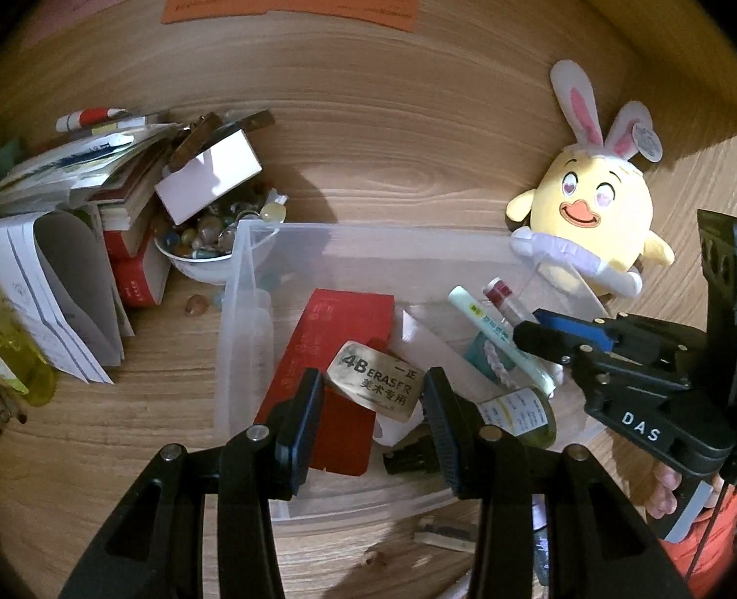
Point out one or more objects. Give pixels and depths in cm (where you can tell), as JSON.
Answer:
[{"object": "red box", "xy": [322, 331], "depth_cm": 17.5}, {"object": "small yellow-green bottle", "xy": [520, 415], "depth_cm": 13.4}, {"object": "yellow bunny-eared plush", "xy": [596, 229], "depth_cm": 23.5}, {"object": "clear plastic bin", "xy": [376, 238]}, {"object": "white box", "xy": [209, 175], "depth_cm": 16.6}, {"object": "pale green tube", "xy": [488, 327], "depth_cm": 19.7}]

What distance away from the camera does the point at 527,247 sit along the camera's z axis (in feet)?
0.761

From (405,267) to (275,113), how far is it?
0.170m

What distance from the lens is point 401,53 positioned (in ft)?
0.638

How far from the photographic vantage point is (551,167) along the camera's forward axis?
0.962 feet

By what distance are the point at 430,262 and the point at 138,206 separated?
0.211 metres

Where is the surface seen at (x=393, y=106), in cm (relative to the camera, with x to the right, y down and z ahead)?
(2.2, -17.5, 23.3)

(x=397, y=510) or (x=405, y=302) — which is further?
(x=405, y=302)

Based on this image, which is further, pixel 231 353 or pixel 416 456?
pixel 416 456

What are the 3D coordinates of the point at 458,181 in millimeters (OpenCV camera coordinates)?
(102, -135, 313)

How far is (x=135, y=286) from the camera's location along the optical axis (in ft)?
0.549

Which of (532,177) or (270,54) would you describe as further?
(532,177)

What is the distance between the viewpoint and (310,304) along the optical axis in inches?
7.36

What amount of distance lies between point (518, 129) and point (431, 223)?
0.519 ft

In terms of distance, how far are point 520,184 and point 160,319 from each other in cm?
41.8

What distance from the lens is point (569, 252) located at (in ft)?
0.799

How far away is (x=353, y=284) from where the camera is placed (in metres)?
0.219

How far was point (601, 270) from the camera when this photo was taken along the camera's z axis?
0.739 feet
